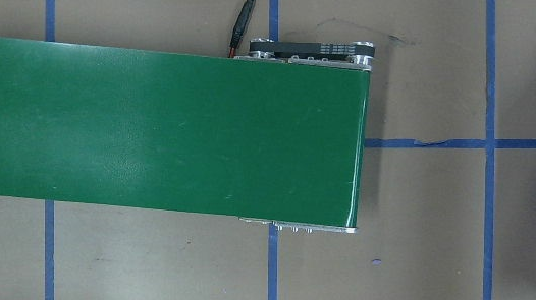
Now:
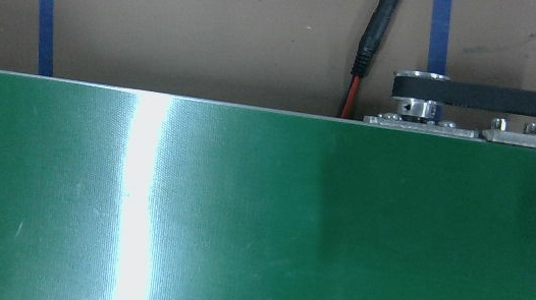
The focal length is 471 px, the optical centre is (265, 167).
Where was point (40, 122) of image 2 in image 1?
[65, 66]
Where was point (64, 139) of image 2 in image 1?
[79, 75]
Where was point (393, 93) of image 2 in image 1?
[250, 49]
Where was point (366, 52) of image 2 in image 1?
[237, 34]
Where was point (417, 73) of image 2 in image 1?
[259, 39]
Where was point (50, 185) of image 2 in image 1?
[71, 100]
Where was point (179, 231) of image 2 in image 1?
[145, 118]
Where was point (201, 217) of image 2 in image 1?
[156, 110]
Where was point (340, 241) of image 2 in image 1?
[227, 115]
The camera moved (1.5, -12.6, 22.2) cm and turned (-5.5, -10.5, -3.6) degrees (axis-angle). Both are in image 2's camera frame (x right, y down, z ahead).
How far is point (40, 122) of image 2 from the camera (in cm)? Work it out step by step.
In image 1: (65, 66)
Lens distortion: small
Corrected for the turn = (65, 66) rotated by (5.5, 10.5, 3.6) degrees = (165, 15)
Disparity in x = 165 − 40 = 125 px
Pixels from centre = 165 − 265 = -100 px
Depth = (focal length × move right − pixels from centre × move ahead) / disparity = (471 × 1.5 − (-100) × 22.2) / 125 = (706.5 − (-2220)) / 125 = 2926.5 / 125 = 23.4 cm
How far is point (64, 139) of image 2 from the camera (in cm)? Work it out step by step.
In image 1: (79, 75)
Lens distortion: small
Corrected for the turn = (79, 75) rotated by (5.5, 10.5, 3.6) degrees = (177, 24)
Disparity in y = 24 − 139 = -115 px
Pixels from centre = 24 − 167 = -143 px
Depth = (focal length × move down − pixels from centre × move ahead) / disparity = (471 × (-12.6) − (-143) × 22.2) / (-115) = (-5934.6 − (-3174.6)) / (-115) = -2760 / (-115) = 24.0 cm
